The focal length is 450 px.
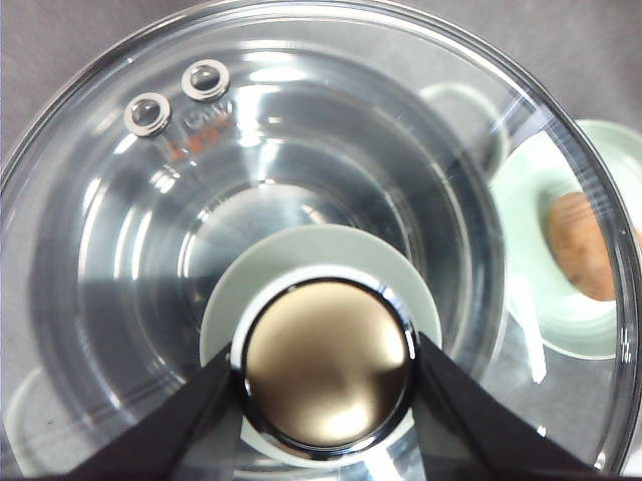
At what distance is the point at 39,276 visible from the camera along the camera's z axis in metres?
0.183

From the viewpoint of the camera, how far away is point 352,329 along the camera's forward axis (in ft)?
0.351

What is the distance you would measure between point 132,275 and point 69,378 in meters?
0.074

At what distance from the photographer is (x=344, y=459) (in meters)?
0.109

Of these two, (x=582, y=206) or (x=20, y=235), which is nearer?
(x=20, y=235)

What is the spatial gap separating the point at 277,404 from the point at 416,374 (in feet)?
0.108

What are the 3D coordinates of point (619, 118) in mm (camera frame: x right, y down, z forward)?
(268, -114, 430)

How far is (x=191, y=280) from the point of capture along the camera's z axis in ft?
0.965

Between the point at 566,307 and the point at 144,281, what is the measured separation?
1.121 feet

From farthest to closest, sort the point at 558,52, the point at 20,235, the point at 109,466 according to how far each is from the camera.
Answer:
the point at 558,52, the point at 20,235, the point at 109,466

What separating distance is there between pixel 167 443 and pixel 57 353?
144mm

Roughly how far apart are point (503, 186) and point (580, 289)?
0.109 meters

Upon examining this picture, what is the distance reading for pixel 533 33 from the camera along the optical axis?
0.426 meters

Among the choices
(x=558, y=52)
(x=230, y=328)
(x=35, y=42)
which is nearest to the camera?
(x=230, y=328)

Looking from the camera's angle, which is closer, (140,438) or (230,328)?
(140,438)

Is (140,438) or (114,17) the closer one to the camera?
(140,438)

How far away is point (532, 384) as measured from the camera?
39.6 cm

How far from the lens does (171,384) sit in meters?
0.252

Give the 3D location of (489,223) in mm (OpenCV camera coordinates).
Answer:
(85, -9, 251)

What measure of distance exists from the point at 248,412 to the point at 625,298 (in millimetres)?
148

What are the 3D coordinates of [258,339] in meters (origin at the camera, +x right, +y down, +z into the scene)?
(-0.018, 0.023, 0.106)

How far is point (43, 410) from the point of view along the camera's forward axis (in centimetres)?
17.8

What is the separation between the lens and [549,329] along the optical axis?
1.287 ft
